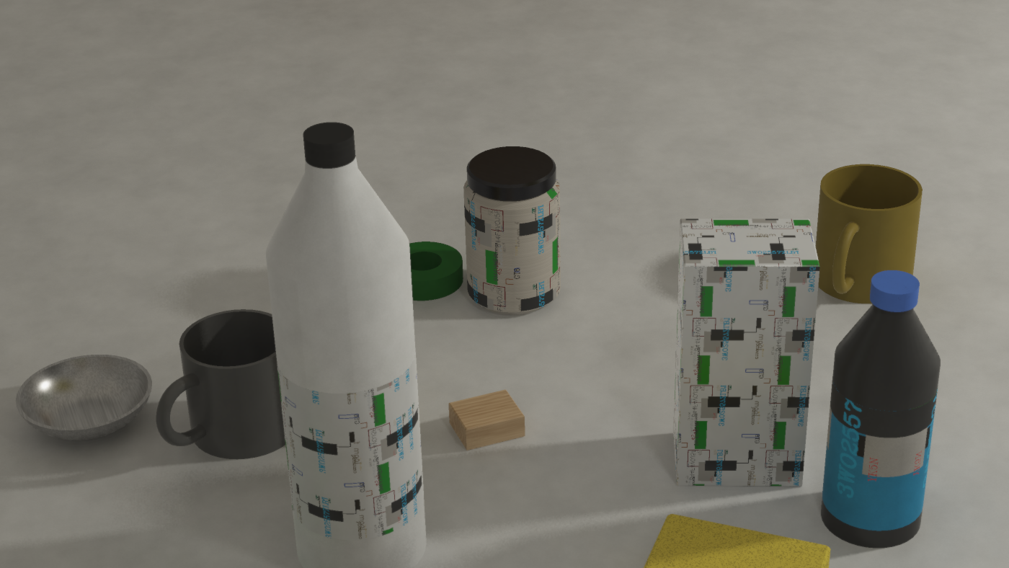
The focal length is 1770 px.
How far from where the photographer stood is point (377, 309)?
1069 mm

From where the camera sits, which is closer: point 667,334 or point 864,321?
point 864,321

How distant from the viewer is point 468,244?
1.45 m

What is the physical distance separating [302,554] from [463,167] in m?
0.59

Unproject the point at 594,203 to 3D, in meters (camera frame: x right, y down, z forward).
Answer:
(0.083, -0.073, 1.619)

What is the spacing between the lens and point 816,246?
1.48 meters

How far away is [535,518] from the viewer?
122.8cm

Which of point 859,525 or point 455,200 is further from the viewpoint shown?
point 455,200

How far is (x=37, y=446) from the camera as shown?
1.31 meters

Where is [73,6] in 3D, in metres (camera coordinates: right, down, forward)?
(-0.501, -0.323, 2.060)

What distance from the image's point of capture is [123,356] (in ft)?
4.65

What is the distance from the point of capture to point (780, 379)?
120.6cm

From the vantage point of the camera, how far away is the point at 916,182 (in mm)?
1456

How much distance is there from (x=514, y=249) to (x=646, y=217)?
215mm

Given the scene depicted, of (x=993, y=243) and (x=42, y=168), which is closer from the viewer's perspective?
(x=993, y=243)

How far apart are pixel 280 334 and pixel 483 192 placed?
0.35m

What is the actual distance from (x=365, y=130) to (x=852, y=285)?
0.54 meters
